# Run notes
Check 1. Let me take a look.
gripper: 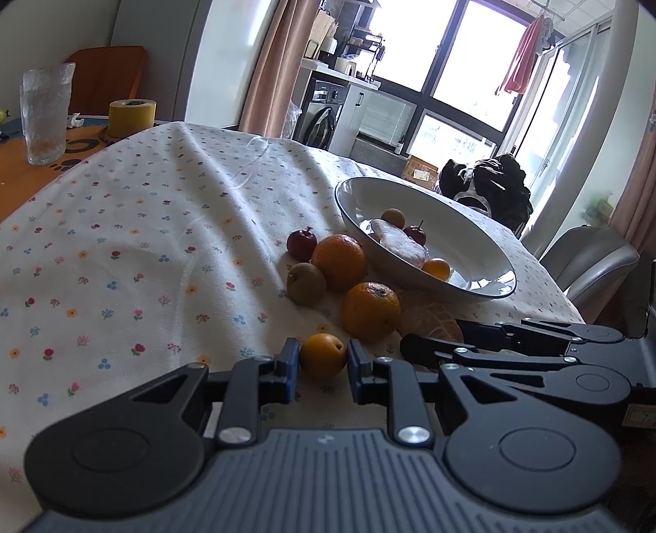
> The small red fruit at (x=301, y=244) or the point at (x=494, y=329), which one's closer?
The point at (x=494, y=329)
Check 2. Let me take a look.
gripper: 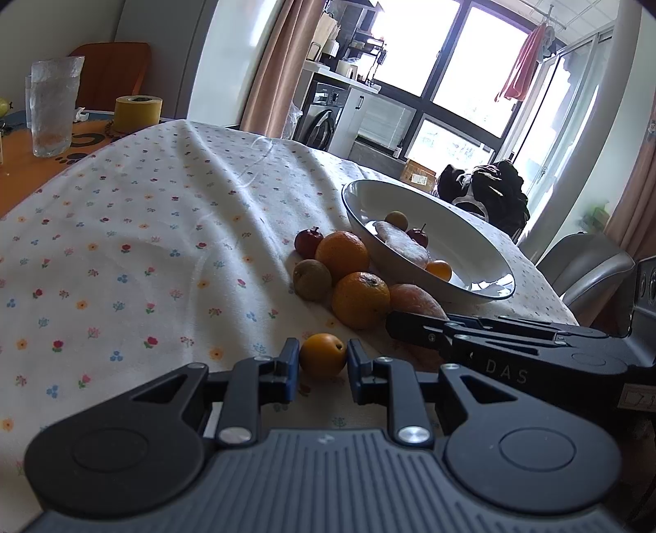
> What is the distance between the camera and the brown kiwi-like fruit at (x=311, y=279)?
20.0 centimetres
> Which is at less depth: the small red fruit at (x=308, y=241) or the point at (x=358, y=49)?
The small red fruit at (x=308, y=241)
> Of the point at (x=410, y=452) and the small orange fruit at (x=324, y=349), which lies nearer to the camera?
The point at (x=410, y=452)
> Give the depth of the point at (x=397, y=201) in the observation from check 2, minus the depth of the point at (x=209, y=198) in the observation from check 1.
9.7 centimetres
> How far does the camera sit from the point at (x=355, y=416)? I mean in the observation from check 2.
14.8 centimetres
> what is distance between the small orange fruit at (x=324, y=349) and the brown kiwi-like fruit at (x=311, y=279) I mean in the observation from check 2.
6.4 centimetres
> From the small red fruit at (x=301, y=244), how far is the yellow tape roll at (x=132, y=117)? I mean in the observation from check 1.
35.6 centimetres
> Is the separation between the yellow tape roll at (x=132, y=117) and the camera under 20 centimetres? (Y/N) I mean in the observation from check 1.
N
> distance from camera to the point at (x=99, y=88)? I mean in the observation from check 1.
65.3 centimetres
